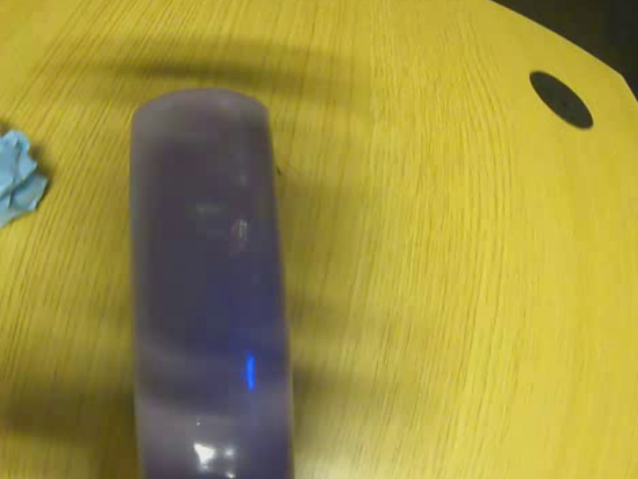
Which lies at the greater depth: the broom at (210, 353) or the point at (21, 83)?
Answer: the point at (21, 83)
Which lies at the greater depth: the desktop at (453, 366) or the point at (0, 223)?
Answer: the desktop at (453, 366)
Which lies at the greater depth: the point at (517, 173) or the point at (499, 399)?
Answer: the point at (517, 173)
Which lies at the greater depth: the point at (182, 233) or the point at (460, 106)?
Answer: the point at (460, 106)
